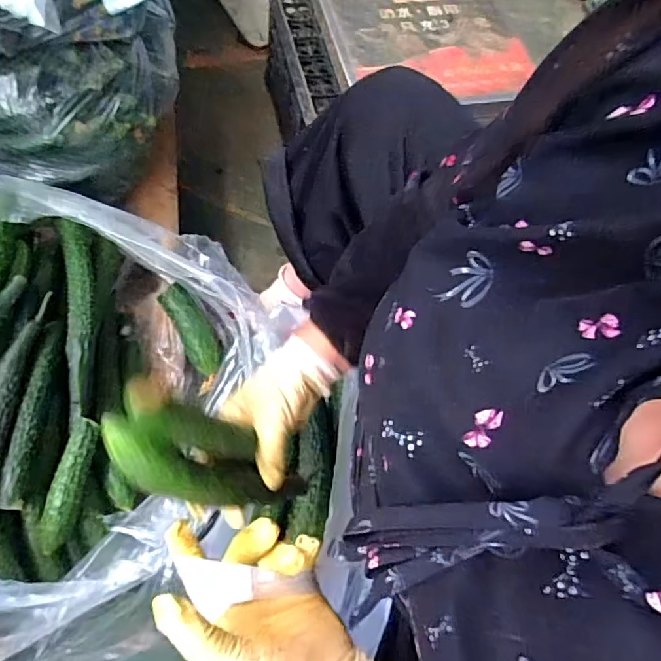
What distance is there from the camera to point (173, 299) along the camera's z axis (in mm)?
699

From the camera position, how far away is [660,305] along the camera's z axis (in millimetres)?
188

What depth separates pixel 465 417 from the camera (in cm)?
22.8

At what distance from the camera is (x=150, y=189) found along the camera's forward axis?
805 mm

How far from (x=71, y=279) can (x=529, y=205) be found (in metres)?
0.582

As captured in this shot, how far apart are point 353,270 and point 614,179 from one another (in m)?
0.271

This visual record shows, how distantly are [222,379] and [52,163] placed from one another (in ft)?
1.268

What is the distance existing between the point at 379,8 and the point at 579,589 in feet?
2.829

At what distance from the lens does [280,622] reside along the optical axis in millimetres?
353

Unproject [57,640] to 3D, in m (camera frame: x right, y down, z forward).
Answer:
(-0.250, 0.277, 0.477)

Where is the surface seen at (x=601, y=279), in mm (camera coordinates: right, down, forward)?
(100, -21, 200)

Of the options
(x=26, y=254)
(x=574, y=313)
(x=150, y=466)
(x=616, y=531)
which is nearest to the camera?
(x=616, y=531)

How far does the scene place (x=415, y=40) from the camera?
2.529ft

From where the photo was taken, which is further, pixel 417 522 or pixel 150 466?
pixel 150 466

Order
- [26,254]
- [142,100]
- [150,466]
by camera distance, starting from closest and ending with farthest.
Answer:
[150,466], [26,254], [142,100]

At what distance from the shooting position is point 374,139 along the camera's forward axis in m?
0.522

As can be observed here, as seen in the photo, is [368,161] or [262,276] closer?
[368,161]

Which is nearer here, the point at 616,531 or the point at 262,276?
the point at 616,531

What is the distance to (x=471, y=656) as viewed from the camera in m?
0.220

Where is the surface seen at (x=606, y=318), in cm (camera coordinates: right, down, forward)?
(10.1, -0.6, 20.0)

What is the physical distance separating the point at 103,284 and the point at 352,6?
0.592 metres

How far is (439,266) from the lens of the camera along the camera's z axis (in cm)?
24.1

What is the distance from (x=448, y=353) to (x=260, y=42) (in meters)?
1.222
